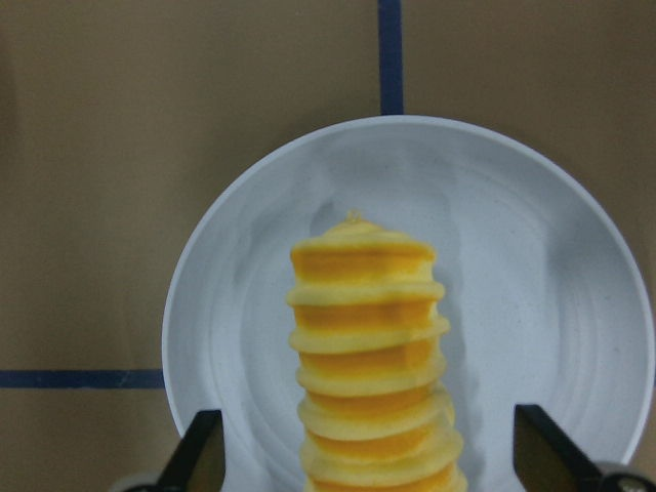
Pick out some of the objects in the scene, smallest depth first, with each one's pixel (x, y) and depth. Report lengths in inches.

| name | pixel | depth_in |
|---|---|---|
| yellow spiral toy | [375, 412] | 6.8 |
| white plate | [545, 303] | 8.2 |

